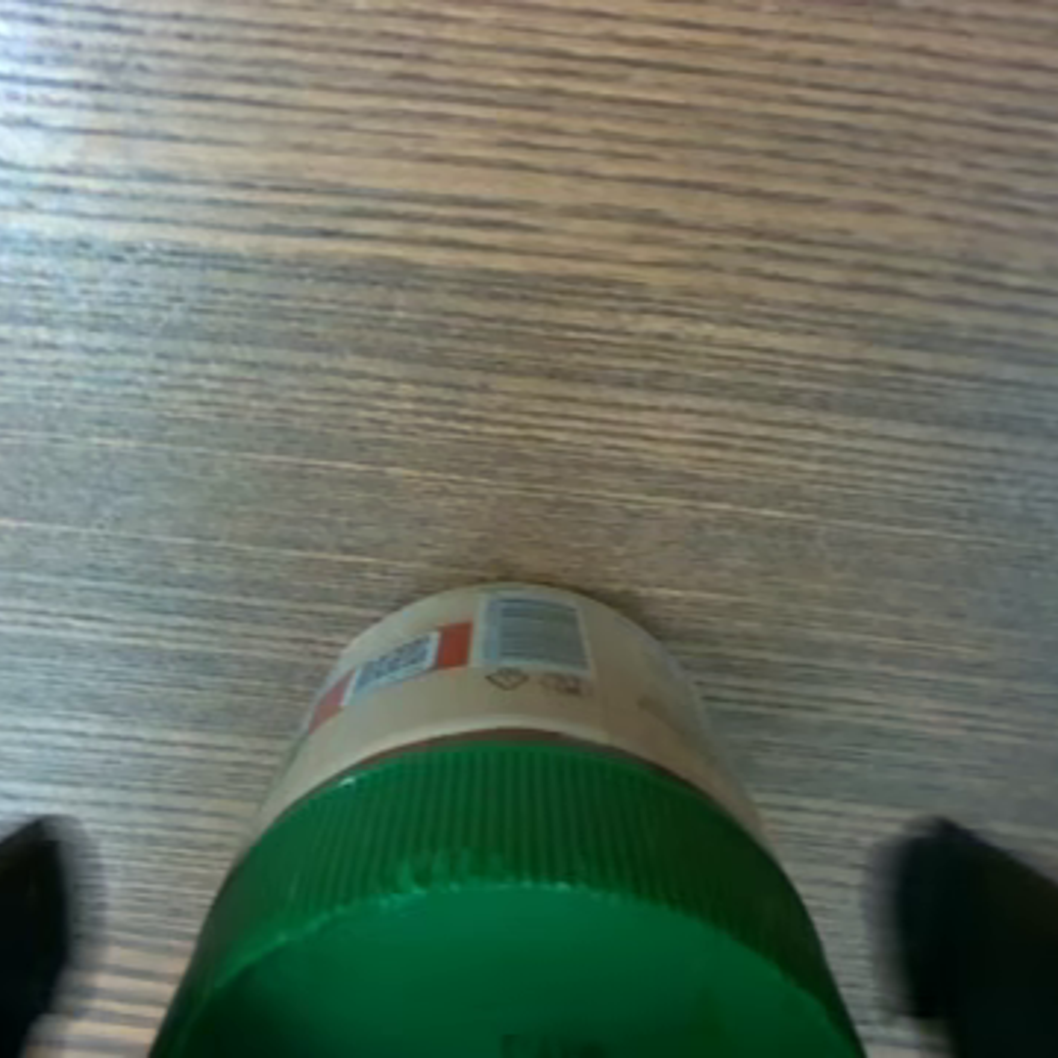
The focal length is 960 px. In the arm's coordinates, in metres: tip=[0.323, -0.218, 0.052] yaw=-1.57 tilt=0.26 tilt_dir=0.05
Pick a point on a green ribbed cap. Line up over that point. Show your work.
Green ribbed cap: at (512, 894)
Spot straight below the gripper: (490, 869)
Offset right in the picture ≈ 0.002 m
Offset up in the picture ≈ 0.008 m (measured in the arm's xy plane; from this camera angle, the point appears below the landing spot)
Picture right, in the arm's axes = (cos(yaw), sin(yaw)) = (cos(-1.57), sin(-1.57)) = (0.001, -1.000)
Picture up, in the arm's axes = (-sin(yaw), cos(yaw)) = (1.000, 0.001)
Move = offset right · picture right + offset up · picture up = 0.002 · (0.001, -1.000) + 0.008 · (1.000, 0.001) = (0.008, -0.002) m
New position = tip + move = (0.323, -0.218) + (0.008, -0.002) = (0.331, -0.220) m
Distance to move = √(0.008² + (-0.002)²) = 0.008 m
Lined up already (within 0.02 m)? 0.008 < 0.02, so yes
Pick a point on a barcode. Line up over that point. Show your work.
Barcode: at (533, 630)
Spot straight below the gripper: (490, 869)
Offset right in the picture ≈ 0.005 m
Offset up in the picture ≈ 0.014 m
Picture right, in the arm's axes = (cos(yaw), sin(yaw)) = (cos(-1.57), sin(-1.57)) = (0.001, -1.000)
Picture up, in the arm's axes = (-sin(yaw), cos(yaw)) = (1.000, 0.001)
Move = offset right · picture right + offset up · picture up = 0.005 · (0.001, -1.000) + 0.014 · (1.000, 0.001) = (0.014, -0.005) m
New position = tip + move = (0.323, -0.218) + (0.014, -0.005) = (0.337, -0.223) m
Distance to move = √(0.014² + (-0.005)²) = 0.015 m
Lined up already (within 0.02 m)? 0.015 < 0.02, so yes
